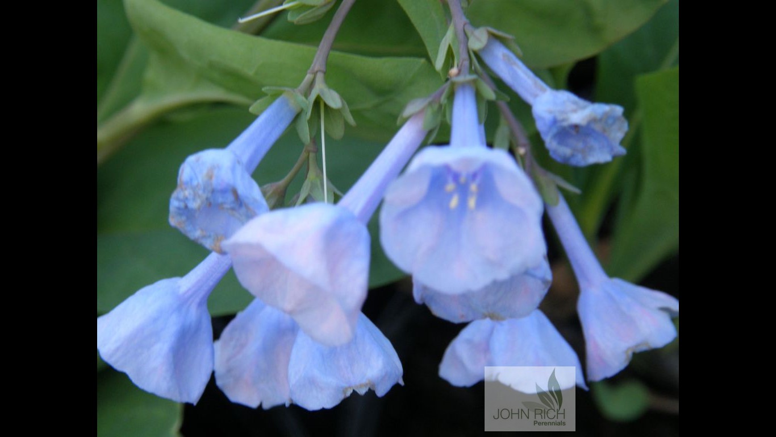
From the lens, the flower petal at x=462, y=218 is about eleven centimetres away.
